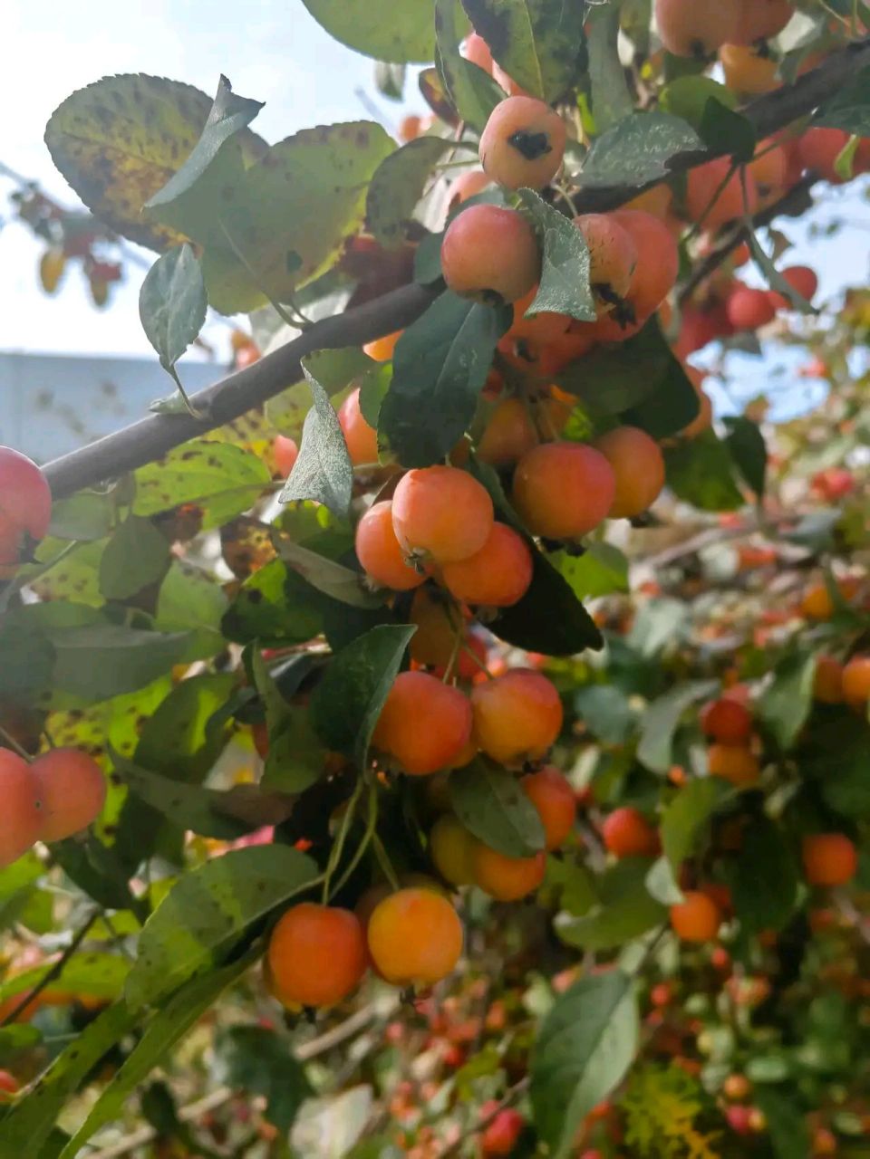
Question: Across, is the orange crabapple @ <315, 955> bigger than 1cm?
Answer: Yes.

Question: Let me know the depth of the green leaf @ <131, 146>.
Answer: The camera is 33.4cm from the green leaf @ <131, 146>.

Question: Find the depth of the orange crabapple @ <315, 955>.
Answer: Maybe 29.5cm.

